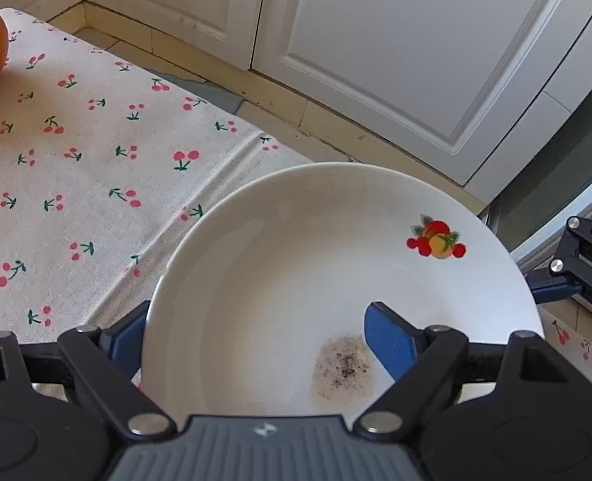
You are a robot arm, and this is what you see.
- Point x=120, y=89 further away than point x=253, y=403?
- Yes.
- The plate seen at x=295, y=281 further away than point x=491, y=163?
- No.
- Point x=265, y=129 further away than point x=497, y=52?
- Yes.
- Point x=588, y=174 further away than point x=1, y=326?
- Yes.
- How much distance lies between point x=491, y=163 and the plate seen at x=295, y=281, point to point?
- Approx. 30.5 in.
